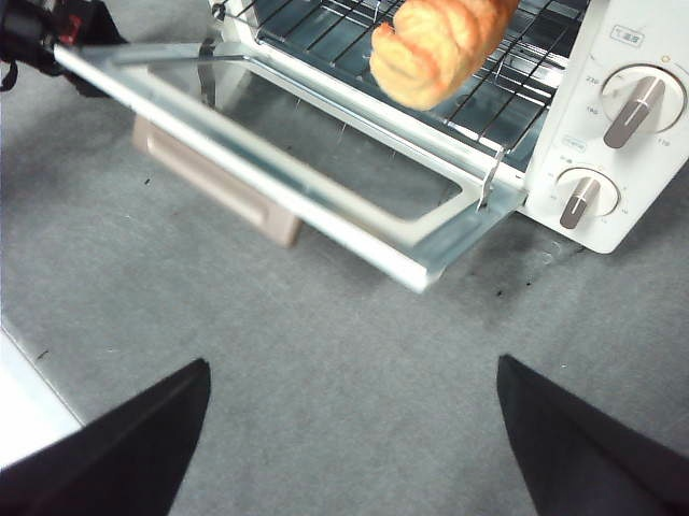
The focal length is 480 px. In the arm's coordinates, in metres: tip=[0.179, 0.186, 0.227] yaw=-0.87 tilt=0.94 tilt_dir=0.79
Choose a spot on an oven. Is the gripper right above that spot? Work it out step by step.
Oven: pixel (646, 43)
Spot straight below the gripper: (393, 484)
Offset right in the picture ≈ 0.121 m
Offset up in the picture ≈ 0.147 m
Picture right, in the arm's axes = (cos(yaw), sin(yaw)) = (cos(-0.87), sin(-0.87)) = (0.645, -0.764)
Picture up, in the arm's axes = (-sin(yaw), cos(yaw)) = (0.764, 0.645)
Move = offset right · picture right + offset up · picture up = 0.121 · (0.645, -0.764) + 0.147 · (0.764, 0.645) = (0.190, 0.002) m
Goal = tip + move = (0.179, 0.186) + (0.190, 0.002) = (0.369, 0.188) m
Length of the move = √(0.190² + 0.002²) = 0.190 m
Lined up (within 0.02 m)? 0.190 ≥ 0.02, so no
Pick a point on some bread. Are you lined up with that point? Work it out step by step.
Bread: pixel (441, 43)
Spot straight below the gripper: (393, 484)
Offset right in the picture ≈ 0.042 m
Offset up in the picture ≈ 0.214 m
Picture right, in the arm's axes = (cos(yaw), sin(yaw)) = (cos(-0.87), sin(-0.87)) = (0.645, -0.764)
Picture up, in the arm's axes = (-sin(yaw), cos(yaw)) = (0.764, 0.645)
Move = offset right · picture right + offset up · picture up = 0.042 · (0.645, -0.764) + 0.214 · (0.764, 0.645) = (0.191, 0.106) m
Goal = tip + move = (0.179, 0.186) + (0.191, 0.106) = (0.370, 0.292) m
Length of the move = √(0.191² + 0.106²) = 0.218 m
Lined up (within 0.02 m)? 0.218 ≥ 0.02, so no
